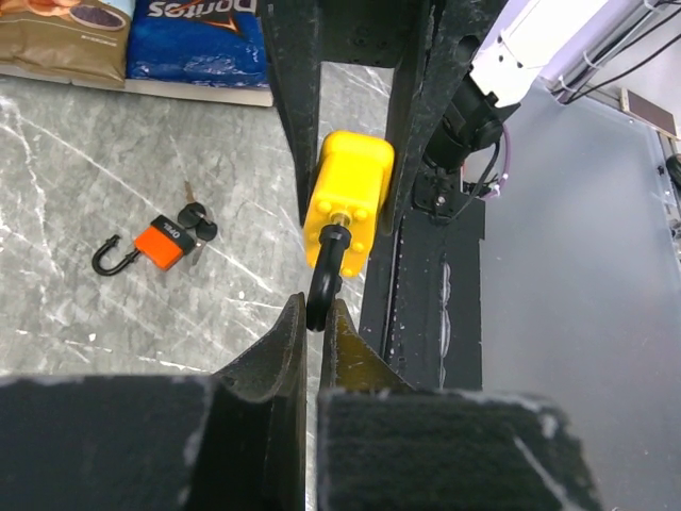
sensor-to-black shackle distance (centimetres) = 13
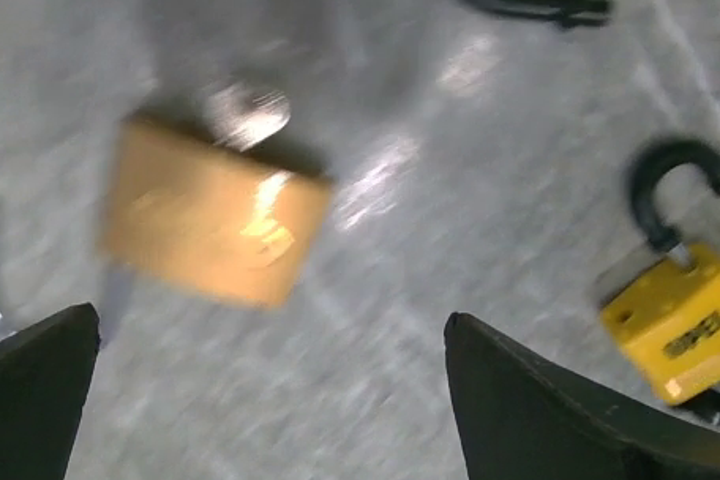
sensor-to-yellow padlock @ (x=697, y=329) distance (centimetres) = 21
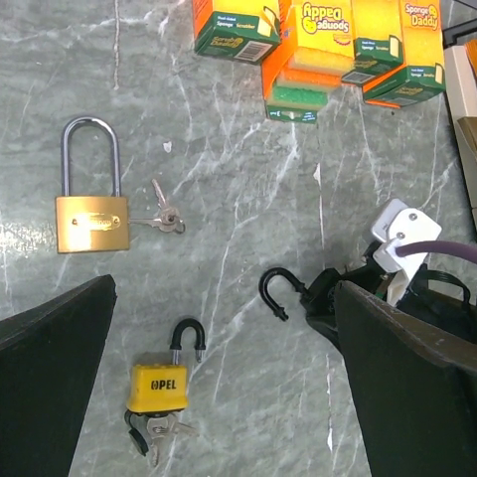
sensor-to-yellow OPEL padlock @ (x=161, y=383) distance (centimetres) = 32
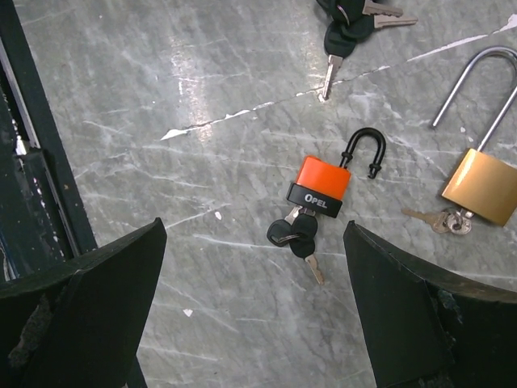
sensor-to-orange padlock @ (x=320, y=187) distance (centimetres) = 26
